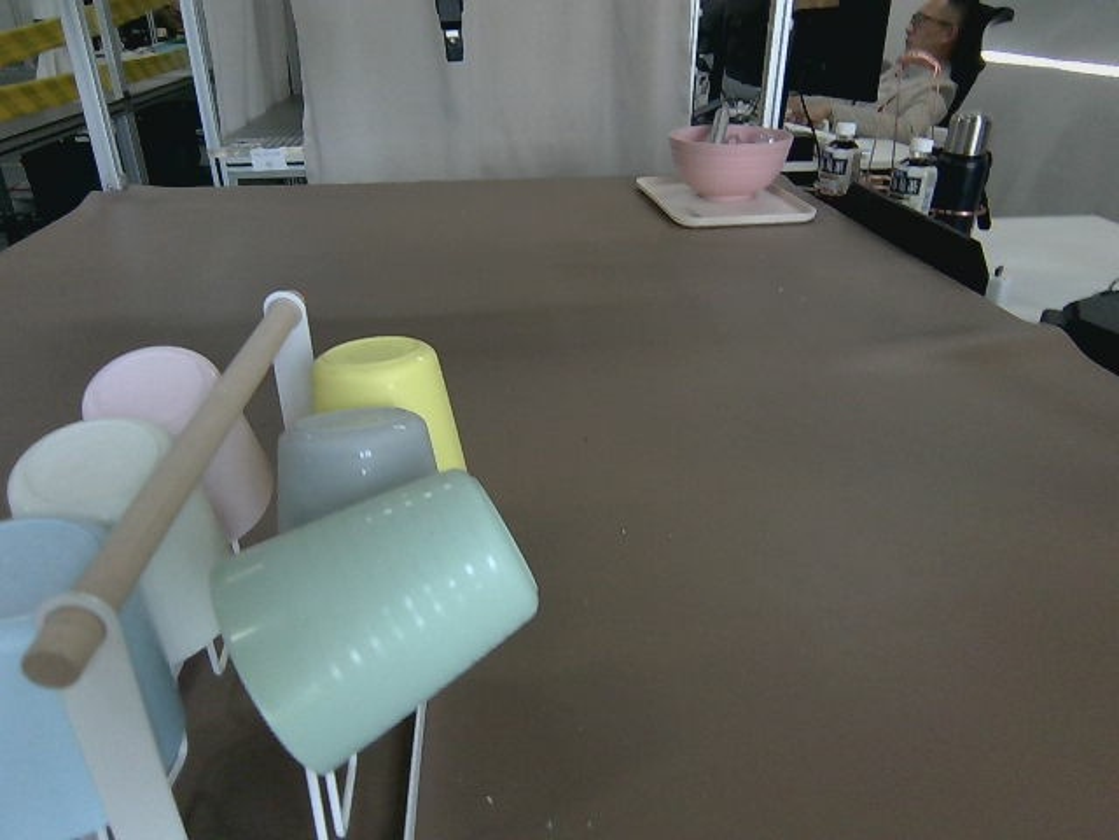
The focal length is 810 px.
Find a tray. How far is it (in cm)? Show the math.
Pixel: (775, 205)
Edge pixels: (653, 200), (815, 211)
Span in the image = √((815 - 653)² + (211 - 200)²) = 162 px
True span ≈ 21.3 cm
Depth = focal length × true span / span in the image = 810 × 21.3 / 162 = 106.5 cm
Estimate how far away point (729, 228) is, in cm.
100.5
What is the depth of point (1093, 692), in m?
0.38
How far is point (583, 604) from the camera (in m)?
0.43
